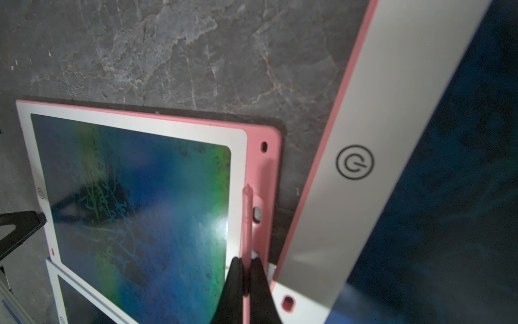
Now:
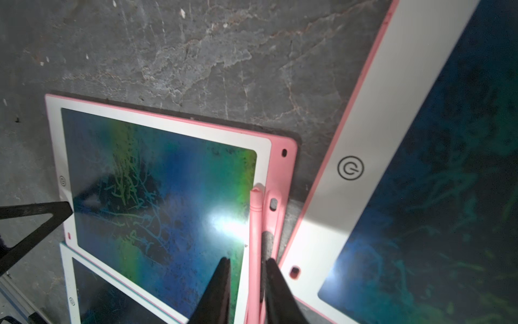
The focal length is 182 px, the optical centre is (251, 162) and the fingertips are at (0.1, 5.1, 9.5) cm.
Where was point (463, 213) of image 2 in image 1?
out of view
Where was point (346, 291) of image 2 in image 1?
out of view
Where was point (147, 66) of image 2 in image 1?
[106, 55]
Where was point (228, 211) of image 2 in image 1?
[204, 224]
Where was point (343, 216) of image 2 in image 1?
[348, 230]
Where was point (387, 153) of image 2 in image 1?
[409, 137]
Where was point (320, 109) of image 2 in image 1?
[308, 84]
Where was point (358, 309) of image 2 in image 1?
out of view
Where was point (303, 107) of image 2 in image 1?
[285, 84]
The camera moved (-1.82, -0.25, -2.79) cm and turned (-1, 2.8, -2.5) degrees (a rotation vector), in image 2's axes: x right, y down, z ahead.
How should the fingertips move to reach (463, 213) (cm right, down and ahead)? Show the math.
In image 1: out of view, so can't triangulate
Depth by eye ~ 8.7 cm
Right of the camera = (x - centre x) * depth / focal length = (463 - 251) * 8.7 / 182 = 10.1 cm
Down from the camera = (y - centre y) * depth / focal length = (213 - 162) * 8.7 / 182 = 2.4 cm
From the fingertips = (right, down, depth) - fingertips = (10.1, 2.4, 8.7) - (0.1, 5.1, 9.5) = (10.0, -2.7, -0.8) cm
Is that point where the fingertips would close? no
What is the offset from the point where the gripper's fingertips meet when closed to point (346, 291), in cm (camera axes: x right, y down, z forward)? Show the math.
In image 1: out of view, so can't triangulate
Depth by eye ~ 11.5 cm
Right of the camera ~ 6.0 cm
Down from the camera ~ 7.6 cm
From the fingertips = (right, down, depth) - fingertips = (6.0, 7.6, 11.5) - (0.1, 5.1, 9.5) = (5.9, 2.5, 2.0) cm
Is that point where the fingertips would close? no
